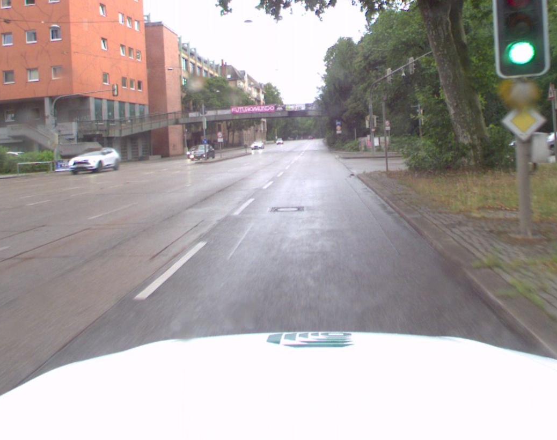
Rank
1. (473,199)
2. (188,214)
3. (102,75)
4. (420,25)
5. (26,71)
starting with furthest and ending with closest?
(102,75)
(26,71)
(420,25)
(188,214)
(473,199)

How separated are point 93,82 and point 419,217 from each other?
5450cm

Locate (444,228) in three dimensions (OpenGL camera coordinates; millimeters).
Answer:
(2487, -109, -7809)

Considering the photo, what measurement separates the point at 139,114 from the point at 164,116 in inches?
245

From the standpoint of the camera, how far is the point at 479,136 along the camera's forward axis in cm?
1845

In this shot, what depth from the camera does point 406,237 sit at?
7.93m

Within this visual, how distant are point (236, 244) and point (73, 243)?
2737 millimetres

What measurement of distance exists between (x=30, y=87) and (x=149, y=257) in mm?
53878

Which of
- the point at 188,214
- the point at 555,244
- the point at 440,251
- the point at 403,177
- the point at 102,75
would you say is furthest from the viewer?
the point at 102,75

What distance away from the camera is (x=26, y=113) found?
189 feet

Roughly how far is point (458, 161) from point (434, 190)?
6952 mm

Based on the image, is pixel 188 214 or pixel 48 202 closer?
pixel 188 214

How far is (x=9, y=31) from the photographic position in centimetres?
5313

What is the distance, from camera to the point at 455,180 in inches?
602

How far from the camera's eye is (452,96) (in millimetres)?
18641

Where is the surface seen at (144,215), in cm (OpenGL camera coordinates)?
(-296, 15, -1182)

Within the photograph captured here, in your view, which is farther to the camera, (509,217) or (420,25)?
(420,25)

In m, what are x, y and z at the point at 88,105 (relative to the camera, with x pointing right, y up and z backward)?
(-20.48, 12.29, -55.92)

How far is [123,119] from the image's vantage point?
6157 centimetres

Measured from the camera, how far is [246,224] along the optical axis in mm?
9805

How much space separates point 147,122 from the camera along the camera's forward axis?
61594mm

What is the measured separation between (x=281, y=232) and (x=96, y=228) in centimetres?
368

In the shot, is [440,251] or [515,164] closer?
[440,251]
